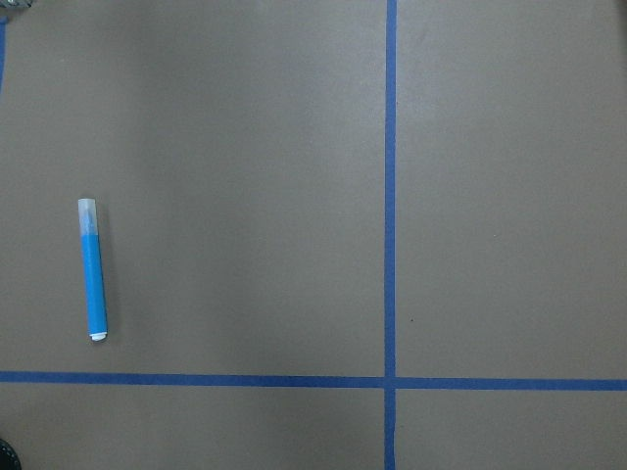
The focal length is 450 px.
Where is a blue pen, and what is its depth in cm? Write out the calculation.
Pixel: (90, 244)
Edges: (87, 199), (98, 340)
Size in the image = √((98 − 87)² + (340 − 199)²) = 141 px
Physical size ≈ 13.2 cm
Distance = focal length × physical size / size in the image = 450 × 13.2 / 141 = 42.1 cm
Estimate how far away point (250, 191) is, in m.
0.440
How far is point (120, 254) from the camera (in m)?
0.432
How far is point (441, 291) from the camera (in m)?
0.427
